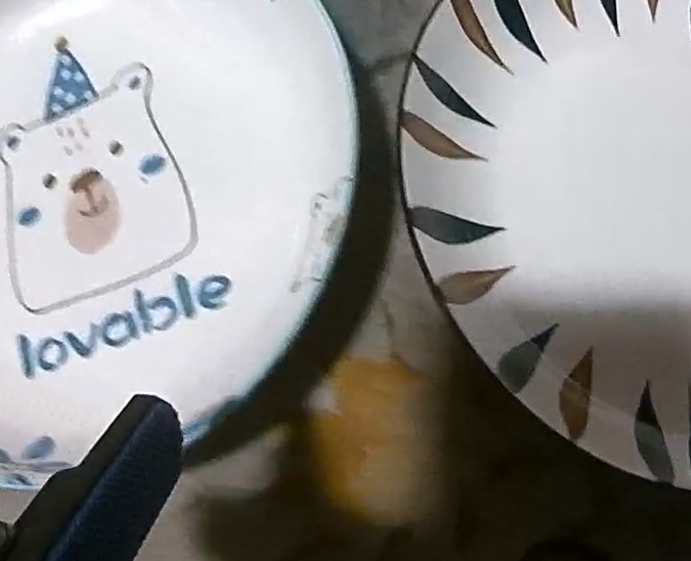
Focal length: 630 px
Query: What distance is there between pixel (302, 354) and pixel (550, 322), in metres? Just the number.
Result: 0.073
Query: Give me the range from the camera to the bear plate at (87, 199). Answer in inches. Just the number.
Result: 7.5
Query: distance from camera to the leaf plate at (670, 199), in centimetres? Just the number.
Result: 18.9
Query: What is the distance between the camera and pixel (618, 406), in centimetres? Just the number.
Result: 16.4
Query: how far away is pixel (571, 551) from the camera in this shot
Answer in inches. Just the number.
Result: 6.6
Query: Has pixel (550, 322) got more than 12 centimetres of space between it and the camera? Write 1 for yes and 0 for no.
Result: 1
